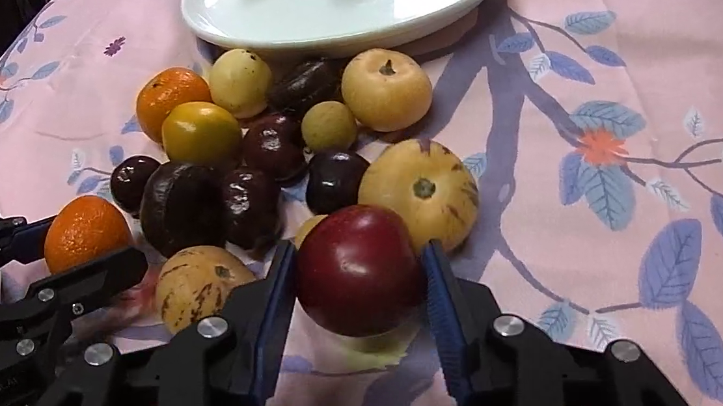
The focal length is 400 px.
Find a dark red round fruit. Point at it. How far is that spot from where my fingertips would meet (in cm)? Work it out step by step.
Where the fingertips would meet: pixel (365, 261), depth ≈ 12.9 cm
Dark red round fruit: pixel (362, 275), depth ≈ 10.3 cm
Forward = object depth - fingertip depth = 10.3 - 12.9 = -2.6 cm
Right of the fingertips ≈ -0.1 cm
Down from the fingertips ≈ -0.3 cm
Total distance = sqrt(forward^2 + right^2 + down^2) = sqrt((-2.6)^2 + (-0.1)^2 + (-0.3)^2) = 2.6 cm
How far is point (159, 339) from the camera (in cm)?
13.5
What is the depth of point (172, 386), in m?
0.056
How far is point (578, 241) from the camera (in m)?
0.147
